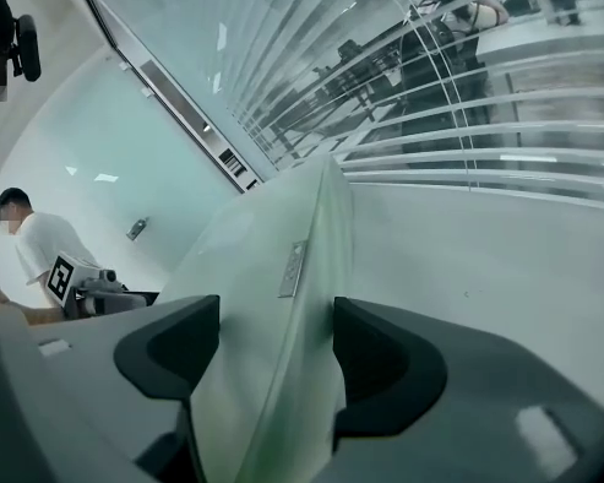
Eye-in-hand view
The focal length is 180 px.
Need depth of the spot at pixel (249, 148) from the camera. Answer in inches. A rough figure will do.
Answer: 18 in
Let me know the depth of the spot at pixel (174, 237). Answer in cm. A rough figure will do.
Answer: 121 cm
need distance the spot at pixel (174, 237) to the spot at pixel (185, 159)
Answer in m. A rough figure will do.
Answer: 0.59 m
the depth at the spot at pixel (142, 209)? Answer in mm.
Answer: 1030 mm
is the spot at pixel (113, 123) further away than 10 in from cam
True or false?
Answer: true
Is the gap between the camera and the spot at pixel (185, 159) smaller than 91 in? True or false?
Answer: true
